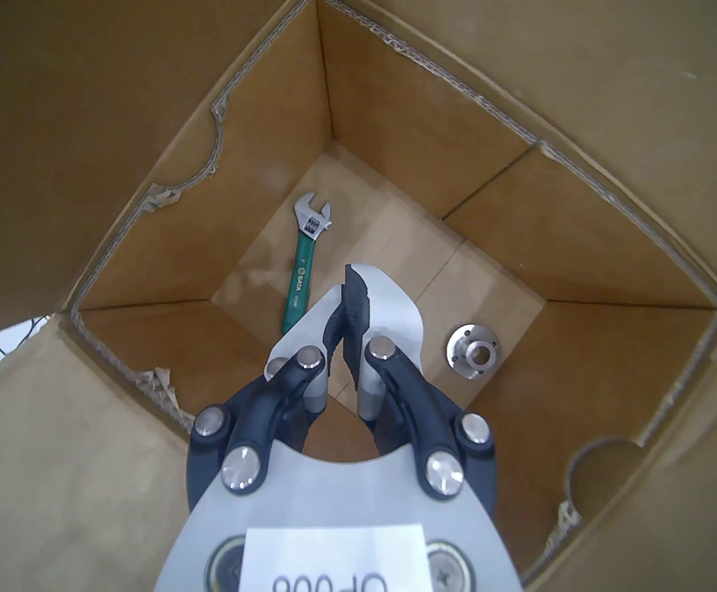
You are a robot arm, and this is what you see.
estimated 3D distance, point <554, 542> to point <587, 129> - 21 centimetres
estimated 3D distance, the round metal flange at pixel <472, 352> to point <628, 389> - 13 centimetres
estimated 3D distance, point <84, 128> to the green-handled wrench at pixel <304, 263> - 20 centimetres
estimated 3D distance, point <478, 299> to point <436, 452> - 25 centimetres
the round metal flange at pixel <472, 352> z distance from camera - 27 centimetres
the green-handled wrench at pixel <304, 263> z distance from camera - 28 centimetres
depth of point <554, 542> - 13 centimetres
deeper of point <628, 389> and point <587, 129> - point <628, 389>
